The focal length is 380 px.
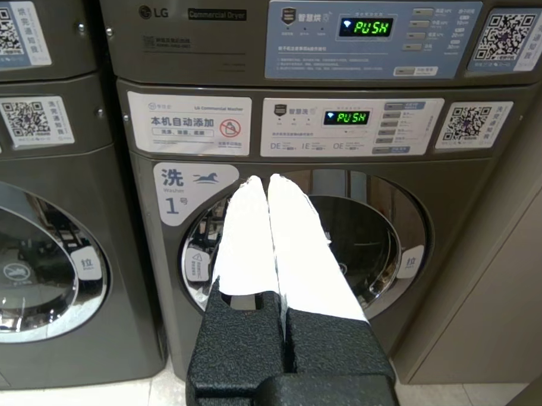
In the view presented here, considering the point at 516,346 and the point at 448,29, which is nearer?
the point at 448,29

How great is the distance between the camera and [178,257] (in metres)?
0.794

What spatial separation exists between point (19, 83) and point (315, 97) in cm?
43.9

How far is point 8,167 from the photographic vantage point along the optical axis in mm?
619

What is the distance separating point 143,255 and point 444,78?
683 mm

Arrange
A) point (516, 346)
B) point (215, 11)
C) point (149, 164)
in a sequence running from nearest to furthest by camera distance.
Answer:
point (215, 11), point (149, 164), point (516, 346)

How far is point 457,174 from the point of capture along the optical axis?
720 mm

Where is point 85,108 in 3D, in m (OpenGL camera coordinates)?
(-0.298, 0.152, -0.592)

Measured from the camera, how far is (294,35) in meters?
0.517

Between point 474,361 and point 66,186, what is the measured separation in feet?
3.839

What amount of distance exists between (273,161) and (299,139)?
0.058 m

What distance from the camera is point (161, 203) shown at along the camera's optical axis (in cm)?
69.4

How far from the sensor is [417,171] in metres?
0.699

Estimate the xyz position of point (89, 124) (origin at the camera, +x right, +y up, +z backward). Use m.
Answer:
(-0.300, 0.130, -0.610)

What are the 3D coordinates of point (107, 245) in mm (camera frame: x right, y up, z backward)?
(-346, -89, -784)

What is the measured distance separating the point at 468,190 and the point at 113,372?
3.431ft

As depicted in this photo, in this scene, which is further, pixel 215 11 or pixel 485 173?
pixel 485 173

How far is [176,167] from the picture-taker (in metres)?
0.643

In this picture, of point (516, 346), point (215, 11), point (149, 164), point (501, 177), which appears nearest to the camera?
point (215, 11)

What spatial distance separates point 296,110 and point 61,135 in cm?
38.2

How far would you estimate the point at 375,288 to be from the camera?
92.3 centimetres

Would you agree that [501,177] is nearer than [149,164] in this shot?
No

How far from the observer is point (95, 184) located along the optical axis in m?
0.682
